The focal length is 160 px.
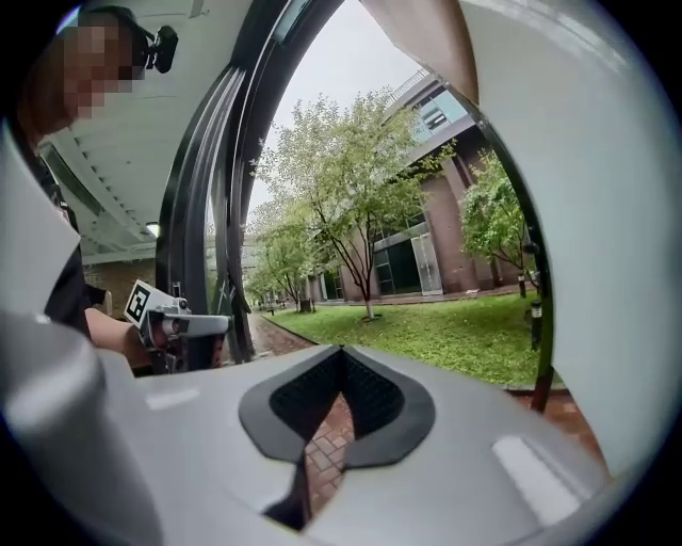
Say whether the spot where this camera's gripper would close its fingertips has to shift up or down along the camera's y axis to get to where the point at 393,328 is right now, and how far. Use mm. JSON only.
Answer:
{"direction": "down", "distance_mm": 1194}

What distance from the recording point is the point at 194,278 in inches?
14.22

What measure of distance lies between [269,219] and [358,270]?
2855 millimetres

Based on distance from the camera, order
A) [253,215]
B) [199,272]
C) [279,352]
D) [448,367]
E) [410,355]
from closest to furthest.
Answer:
[199,272], [448,367], [410,355], [279,352], [253,215]

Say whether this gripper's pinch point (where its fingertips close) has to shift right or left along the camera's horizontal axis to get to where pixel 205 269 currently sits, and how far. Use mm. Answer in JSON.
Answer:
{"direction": "left", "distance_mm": 395}

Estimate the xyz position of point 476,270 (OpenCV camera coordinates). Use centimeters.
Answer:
(416.9, 3.5, 411.9)

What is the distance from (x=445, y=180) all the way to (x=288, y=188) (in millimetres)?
5043

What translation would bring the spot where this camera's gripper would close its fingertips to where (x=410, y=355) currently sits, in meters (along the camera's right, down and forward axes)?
(0.953, 1.135, 1.851)

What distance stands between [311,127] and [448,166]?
448.6 cm

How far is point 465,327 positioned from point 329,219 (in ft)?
11.914

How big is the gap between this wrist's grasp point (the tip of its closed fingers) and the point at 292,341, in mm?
4031

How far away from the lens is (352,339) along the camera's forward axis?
10.075ft

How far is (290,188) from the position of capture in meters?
3.647

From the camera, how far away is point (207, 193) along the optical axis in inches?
15.53

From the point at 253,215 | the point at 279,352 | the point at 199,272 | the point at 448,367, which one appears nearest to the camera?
the point at 199,272

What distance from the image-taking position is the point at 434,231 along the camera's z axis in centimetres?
518.3

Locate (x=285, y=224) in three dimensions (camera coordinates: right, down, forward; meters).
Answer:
(-1.564, -1.232, 4.208)

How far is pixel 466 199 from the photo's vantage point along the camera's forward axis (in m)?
2.230

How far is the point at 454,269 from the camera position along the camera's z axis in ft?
15.568

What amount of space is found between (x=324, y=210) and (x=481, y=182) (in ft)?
10.905

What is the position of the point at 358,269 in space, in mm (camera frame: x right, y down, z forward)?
(458, 1, 4390)

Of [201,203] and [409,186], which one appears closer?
[201,203]

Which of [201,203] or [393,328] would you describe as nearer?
[201,203]

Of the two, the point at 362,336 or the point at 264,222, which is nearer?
the point at 362,336

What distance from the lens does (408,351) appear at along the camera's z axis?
208.4cm

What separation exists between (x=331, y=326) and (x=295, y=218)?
3.084m

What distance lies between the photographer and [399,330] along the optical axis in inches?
118.16
